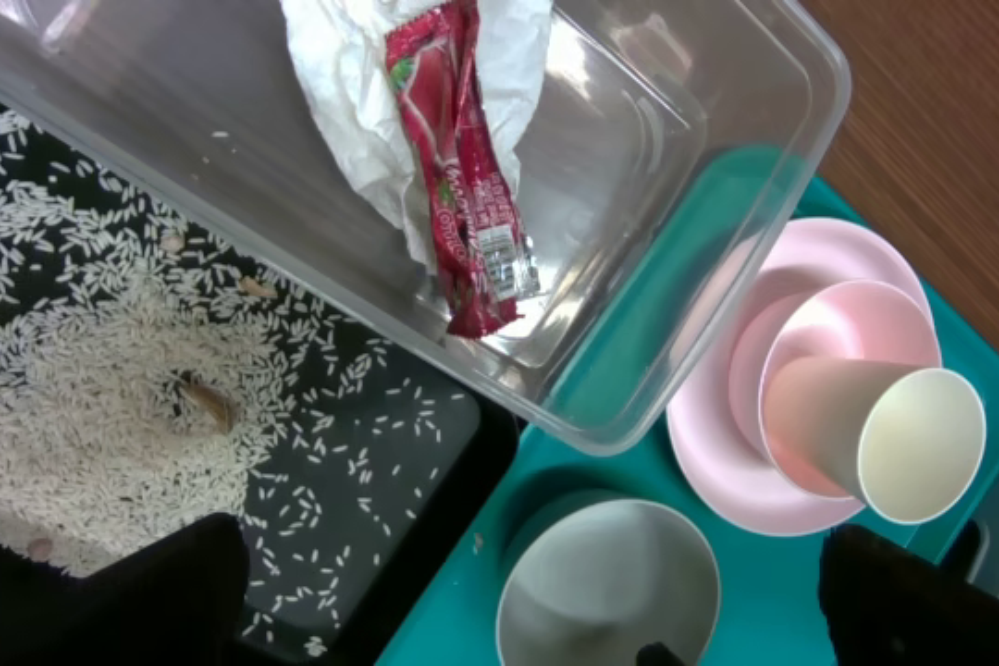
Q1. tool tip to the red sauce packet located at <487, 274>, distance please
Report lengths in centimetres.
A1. 18.4cm

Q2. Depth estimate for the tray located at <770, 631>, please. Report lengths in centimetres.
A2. 38.8cm

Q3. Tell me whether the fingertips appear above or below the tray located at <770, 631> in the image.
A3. above

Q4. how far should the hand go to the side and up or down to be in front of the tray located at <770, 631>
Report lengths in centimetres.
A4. 15.2cm right, 27.2cm down

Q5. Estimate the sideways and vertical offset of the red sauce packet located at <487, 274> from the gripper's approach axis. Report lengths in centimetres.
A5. 2.2cm left, 2.1cm down

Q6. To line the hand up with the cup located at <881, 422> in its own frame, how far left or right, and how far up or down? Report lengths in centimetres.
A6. 15.8cm right, 8.4cm down

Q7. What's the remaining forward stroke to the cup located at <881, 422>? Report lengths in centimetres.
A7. 15.8cm

